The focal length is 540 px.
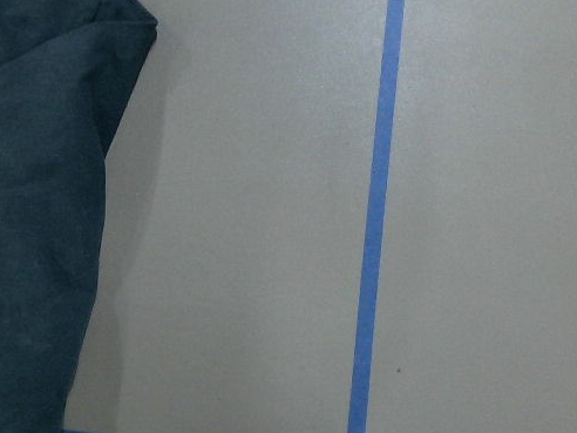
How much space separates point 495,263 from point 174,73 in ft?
0.714

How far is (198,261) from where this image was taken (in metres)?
0.310

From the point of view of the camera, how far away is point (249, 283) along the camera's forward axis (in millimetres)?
309

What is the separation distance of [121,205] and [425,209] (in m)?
0.177

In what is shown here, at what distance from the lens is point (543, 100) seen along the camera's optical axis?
0.323 metres

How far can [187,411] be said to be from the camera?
301mm

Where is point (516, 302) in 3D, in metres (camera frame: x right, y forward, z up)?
(0.128, 0.311, -0.048)

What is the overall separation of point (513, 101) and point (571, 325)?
0.132 meters

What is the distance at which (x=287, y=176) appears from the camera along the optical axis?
316 millimetres

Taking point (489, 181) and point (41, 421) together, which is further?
point (489, 181)

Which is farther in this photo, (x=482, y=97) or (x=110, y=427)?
(x=482, y=97)

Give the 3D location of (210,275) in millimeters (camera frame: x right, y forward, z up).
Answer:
(-45, 309, -34)

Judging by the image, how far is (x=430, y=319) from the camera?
1.012 feet

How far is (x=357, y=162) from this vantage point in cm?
31.7

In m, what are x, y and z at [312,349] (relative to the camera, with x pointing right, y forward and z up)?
(0.013, 0.306, -0.074)

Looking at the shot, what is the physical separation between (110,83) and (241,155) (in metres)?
0.087

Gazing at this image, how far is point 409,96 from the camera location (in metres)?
0.322

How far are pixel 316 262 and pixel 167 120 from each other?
12.1cm

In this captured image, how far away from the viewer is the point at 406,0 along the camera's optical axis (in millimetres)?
328

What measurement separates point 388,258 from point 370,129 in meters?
0.076
